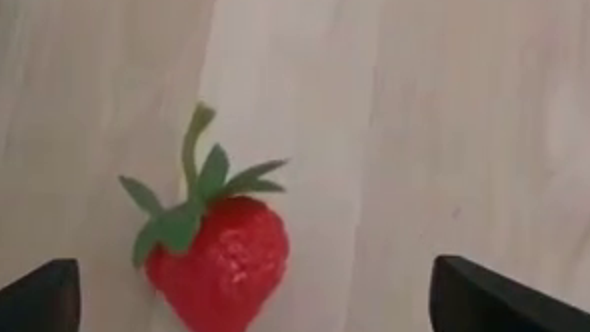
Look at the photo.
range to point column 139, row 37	17.9 cm
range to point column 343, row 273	16.7 cm
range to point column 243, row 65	18.1 cm
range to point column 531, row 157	18.7 cm
